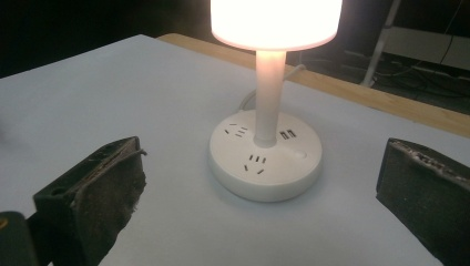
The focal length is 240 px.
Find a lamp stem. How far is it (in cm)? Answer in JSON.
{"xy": [269, 59], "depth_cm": 18.1}
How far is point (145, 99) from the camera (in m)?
0.366
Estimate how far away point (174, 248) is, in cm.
19.5
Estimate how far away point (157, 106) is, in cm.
35.0
